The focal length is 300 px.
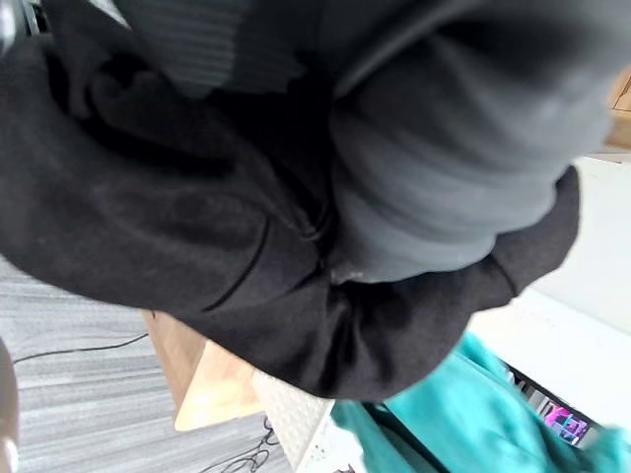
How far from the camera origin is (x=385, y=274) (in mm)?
88

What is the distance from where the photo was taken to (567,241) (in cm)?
10.9

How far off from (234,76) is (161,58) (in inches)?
0.70

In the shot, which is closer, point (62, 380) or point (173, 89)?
point (173, 89)

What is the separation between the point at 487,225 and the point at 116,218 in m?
0.09

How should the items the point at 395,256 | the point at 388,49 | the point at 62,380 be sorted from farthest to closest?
the point at 62,380
the point at 395,256
the point at 388,49

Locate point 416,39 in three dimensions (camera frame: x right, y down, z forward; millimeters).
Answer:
(18, -41, 60)

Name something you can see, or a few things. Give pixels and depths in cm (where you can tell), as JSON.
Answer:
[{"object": "black cloth", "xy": [149, 217], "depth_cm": 7.1}, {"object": "teal cloth", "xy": [473, 424]}]

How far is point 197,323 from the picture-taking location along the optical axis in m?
0.09

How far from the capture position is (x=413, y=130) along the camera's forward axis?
0.227 ft

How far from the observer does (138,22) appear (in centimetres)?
7.1

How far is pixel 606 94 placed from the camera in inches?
2.52

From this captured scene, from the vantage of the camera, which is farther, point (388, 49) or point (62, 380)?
point (62, 380)

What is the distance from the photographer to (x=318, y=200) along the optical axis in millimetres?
87

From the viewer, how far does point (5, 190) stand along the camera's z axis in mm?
65

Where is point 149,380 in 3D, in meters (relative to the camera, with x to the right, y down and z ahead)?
(-0.682, 0.529, 1.169)

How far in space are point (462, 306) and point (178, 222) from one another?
0.09m
